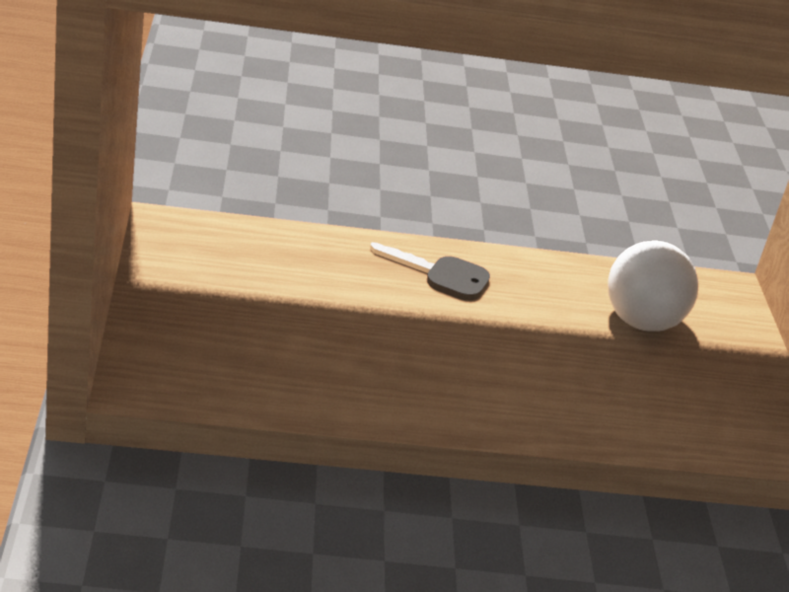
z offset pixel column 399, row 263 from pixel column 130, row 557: 156mm.
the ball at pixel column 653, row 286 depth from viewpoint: 640mm.
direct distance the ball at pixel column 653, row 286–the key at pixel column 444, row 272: 97mm.
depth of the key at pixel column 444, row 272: 673mm.
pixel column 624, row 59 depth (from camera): 481mm.
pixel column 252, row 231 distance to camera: 683mm.
